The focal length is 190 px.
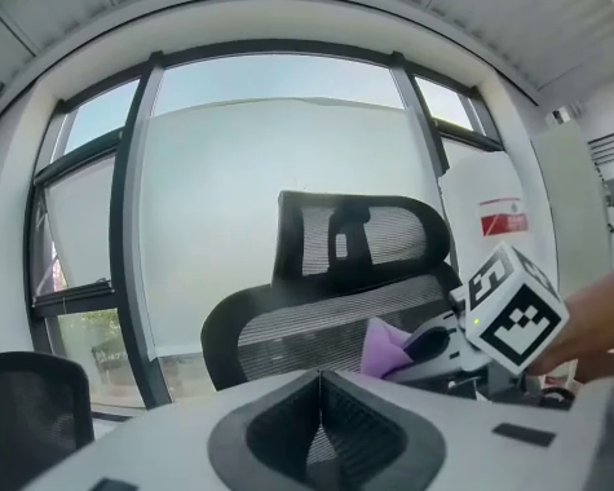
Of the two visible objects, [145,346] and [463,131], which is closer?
[145,346]

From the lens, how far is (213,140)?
0.911 m

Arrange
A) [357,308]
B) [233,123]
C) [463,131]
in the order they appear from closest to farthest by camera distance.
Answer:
[357,308]
[233,123]
[463,131]

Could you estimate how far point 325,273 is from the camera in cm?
31.2

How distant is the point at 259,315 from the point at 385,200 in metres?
0.317

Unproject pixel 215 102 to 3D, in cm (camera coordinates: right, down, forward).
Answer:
(-51.3, -81.4, 94.0)

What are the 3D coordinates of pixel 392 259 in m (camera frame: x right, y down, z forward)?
(0.158, 0.023, 0.341)

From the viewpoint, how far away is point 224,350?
255 mm

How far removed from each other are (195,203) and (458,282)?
40.81 inches

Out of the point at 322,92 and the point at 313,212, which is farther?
the point at 322,92

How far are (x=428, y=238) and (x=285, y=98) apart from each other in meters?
1.098

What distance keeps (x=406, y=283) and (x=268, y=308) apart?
0.259 m

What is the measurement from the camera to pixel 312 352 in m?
0.273

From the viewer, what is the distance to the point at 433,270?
0.361m

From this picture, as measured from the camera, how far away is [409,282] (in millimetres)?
345

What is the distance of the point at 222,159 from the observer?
905 mm

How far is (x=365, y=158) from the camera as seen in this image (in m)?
1.004

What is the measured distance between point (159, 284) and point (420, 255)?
1.034 m

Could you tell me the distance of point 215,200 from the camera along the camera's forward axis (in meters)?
0.877

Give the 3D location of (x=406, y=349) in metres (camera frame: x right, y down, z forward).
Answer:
(0.127, 0.130, 0.208)

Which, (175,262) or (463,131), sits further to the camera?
(463,131)

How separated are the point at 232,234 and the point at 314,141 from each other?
2.069 feet

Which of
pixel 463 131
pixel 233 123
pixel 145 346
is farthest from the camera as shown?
pixel 463 131
